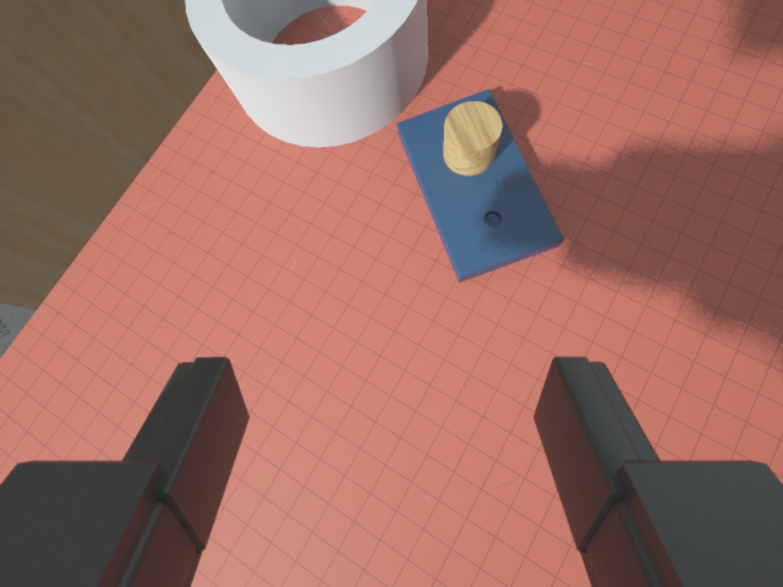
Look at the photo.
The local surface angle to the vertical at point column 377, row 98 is 0°.
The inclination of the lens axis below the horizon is 75°.
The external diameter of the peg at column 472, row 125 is 2.4 centimetres.
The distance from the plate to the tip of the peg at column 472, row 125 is 2.0 centimetres.
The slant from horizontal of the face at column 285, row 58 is 0°.
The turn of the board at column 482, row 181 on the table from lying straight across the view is 71°.
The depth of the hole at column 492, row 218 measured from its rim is 0.4 centimetres.
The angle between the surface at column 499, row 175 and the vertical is 90°.
